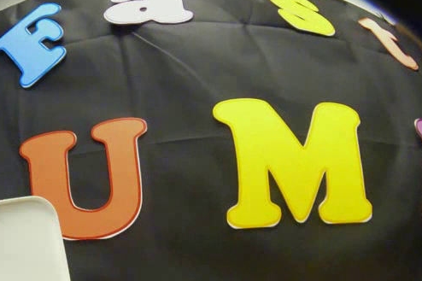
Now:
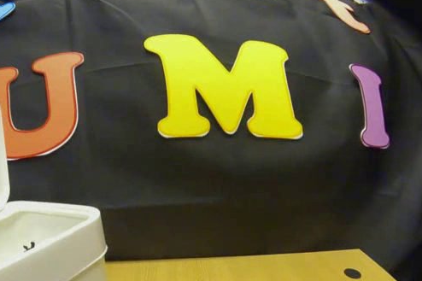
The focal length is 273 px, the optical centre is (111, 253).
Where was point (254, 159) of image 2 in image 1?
[323, 248]
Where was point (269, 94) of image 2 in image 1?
[342, 171]
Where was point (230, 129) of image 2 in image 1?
[301, 217]
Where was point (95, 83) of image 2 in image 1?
[159, 155]
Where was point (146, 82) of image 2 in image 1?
[213, 156]
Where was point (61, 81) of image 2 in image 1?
[123, 153]
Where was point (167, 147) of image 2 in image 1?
[236, 237]
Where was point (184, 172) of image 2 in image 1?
[251, 262]
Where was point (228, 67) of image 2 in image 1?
[301, 140]
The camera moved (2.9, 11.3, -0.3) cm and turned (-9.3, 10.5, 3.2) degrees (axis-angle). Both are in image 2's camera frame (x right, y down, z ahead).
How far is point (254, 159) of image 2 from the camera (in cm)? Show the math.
In image 1: (323, 248)
Lens distortion: too large to triangulate
Estimated depth ≈ 49.1 cm
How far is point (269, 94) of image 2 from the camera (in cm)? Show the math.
In image 1: (342, 171)
Lens distortion: too large to triangulate
Estimated depth ≈ 42.1 cm
